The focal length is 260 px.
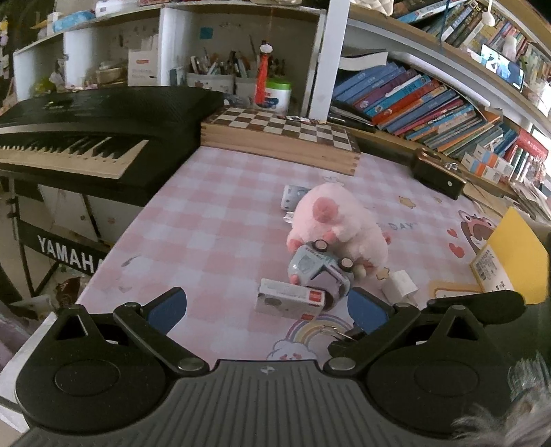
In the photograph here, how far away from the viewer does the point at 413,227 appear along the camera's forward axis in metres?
0.357

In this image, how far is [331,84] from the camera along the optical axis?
47.6cm

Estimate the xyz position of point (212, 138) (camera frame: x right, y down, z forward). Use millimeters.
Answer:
(-98, -165, 443)

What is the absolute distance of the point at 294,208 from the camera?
335 millimetres

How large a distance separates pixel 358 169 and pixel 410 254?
22.6 cm

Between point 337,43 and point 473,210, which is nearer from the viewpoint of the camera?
point 337,43

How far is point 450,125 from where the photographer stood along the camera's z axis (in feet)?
1.753

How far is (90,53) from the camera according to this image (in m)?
0.604

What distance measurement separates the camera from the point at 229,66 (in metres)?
0.633

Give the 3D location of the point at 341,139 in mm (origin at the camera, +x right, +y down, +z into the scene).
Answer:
(146, -172, 460)

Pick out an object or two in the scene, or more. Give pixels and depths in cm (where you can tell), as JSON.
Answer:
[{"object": "black keyboard", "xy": [86, 130], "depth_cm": 41.7}, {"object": "wooden chessboard", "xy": [279, 135], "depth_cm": 42.4}, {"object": "yellow box", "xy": [513, 258]}]

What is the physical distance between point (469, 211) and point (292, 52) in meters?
0.664

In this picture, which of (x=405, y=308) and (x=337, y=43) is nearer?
(x=405, y=308)

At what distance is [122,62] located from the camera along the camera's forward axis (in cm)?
65.1

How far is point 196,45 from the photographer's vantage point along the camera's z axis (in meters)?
0.668

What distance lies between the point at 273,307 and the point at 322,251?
6.7 cm

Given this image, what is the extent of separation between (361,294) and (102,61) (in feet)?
3.645

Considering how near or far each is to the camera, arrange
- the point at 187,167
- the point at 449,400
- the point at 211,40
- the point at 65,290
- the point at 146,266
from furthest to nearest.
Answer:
the point at 65,290 > the point at 211,40 > the point at 187,167 > the point at 146,266 > the point at 449,400
